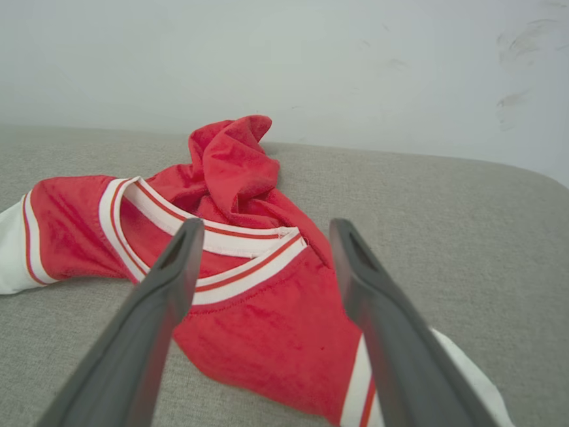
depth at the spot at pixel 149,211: 9.9 inches.
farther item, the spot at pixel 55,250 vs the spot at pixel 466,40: The spot at pixel 466,40.
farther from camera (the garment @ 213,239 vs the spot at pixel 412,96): The spot at pixel 412,96.
